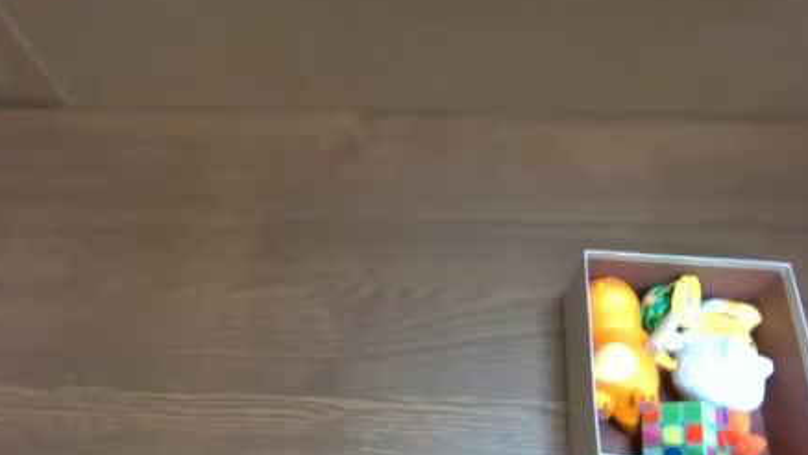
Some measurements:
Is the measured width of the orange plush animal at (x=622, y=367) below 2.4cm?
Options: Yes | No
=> No
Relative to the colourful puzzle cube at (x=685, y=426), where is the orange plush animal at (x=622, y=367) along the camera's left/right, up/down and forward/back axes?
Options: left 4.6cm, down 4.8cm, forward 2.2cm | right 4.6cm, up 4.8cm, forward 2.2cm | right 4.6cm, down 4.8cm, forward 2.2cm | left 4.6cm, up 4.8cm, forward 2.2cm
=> left 4.6cm, up 4.8cm, forward 2.2cm
